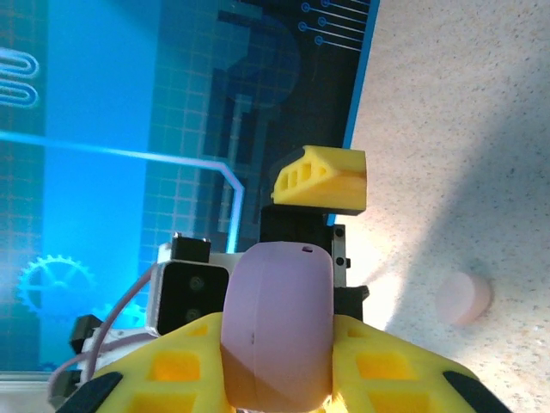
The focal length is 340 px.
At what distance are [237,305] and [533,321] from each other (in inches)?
12.08

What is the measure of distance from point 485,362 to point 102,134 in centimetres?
70.8

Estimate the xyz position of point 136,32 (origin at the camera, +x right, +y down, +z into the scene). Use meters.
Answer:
(-0.268, -0.339, 0.637)

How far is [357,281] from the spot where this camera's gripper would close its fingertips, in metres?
0.52

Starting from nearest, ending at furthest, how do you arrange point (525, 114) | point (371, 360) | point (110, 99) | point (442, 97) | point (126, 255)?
point (371, 360) < point (525, 114) < point (442, 97) < point (110, 99) < point (126, 255)

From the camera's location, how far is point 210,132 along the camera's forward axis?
2.295 feet

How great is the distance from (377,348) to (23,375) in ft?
3.08

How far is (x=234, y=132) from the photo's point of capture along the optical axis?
2.326ft

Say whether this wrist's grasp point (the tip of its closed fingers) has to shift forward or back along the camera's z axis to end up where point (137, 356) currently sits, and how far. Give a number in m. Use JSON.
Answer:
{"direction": "back", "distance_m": 0.023}

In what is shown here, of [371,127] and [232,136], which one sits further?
[232,136]

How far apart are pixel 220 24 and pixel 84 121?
1.076 ft

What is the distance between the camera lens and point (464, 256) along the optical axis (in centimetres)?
36.0

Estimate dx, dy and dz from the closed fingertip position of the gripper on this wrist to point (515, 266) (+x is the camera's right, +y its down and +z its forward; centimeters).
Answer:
(21.5, 1.6, 20.8)

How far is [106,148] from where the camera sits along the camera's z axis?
66.9 centimetres

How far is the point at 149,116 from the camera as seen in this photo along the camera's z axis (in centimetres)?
67.2

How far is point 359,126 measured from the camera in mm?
662

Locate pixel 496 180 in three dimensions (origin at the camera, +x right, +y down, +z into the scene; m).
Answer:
(0.220, -0.030, 0.334)

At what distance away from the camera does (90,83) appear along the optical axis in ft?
2.10

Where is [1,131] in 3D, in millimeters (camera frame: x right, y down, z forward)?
(-520, -149, 630)

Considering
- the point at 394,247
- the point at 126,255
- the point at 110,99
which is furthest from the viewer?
the point at 126,255

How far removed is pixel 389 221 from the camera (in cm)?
51.2

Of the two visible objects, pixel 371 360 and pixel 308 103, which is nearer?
pixel 371 360

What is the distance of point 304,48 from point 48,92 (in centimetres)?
50.8

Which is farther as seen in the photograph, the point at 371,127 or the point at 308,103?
the point at 308,103

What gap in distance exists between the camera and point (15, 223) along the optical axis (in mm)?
668

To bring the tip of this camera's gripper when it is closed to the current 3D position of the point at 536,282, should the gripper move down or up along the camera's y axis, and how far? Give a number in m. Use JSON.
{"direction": "down", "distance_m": 0.027}

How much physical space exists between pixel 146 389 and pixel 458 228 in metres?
0.39
